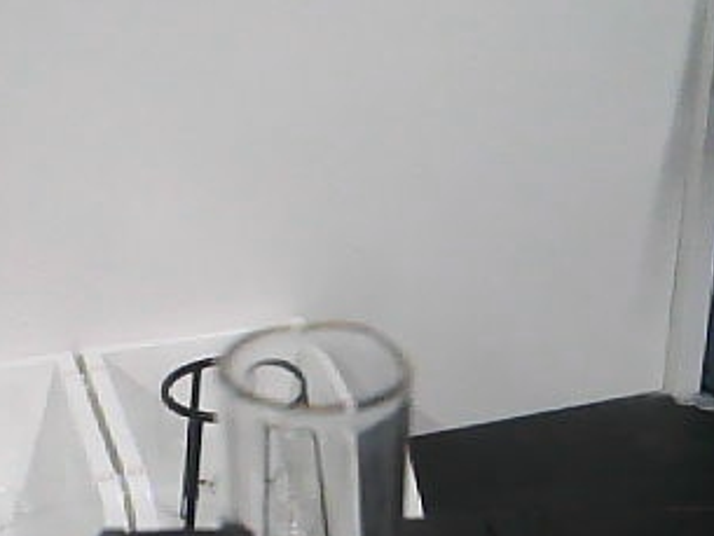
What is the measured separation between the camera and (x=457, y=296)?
2.754 feet

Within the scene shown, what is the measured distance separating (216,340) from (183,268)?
56 millimetres

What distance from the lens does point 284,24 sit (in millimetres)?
727

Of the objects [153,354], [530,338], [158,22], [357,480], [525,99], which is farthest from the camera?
[530,338]

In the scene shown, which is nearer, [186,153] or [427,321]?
[186,153]

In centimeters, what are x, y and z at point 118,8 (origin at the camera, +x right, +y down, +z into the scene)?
(-14.2, -15.4, 68.6)

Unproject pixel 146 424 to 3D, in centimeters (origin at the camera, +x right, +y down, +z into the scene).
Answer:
(-13.0, 9.7, 69.7)

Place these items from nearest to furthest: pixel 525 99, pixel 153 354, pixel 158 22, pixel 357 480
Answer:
pixel 357 480 < pixel 158 22 < pixel 153 354 < pixel 525 99

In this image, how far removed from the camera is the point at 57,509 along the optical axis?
67.1 cm

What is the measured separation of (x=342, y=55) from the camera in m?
0.746

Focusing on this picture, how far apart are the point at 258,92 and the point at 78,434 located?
0.246 meters

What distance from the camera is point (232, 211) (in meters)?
0.753

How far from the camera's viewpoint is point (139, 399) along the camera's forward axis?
0.721 meters

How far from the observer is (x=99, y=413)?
670 mm

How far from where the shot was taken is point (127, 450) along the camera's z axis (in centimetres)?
61.5

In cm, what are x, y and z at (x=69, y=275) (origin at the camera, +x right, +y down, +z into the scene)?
(-18.4, 0.5, 72.5)

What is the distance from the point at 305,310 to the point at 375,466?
0.698 metres

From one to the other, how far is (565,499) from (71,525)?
335 millimetres

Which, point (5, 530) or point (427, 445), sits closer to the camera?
point (5, 530)

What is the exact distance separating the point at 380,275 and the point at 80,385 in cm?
22.9

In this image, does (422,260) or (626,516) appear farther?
(422,260)

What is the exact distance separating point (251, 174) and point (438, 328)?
7.52 inches

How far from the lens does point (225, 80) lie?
72.4 centimetres
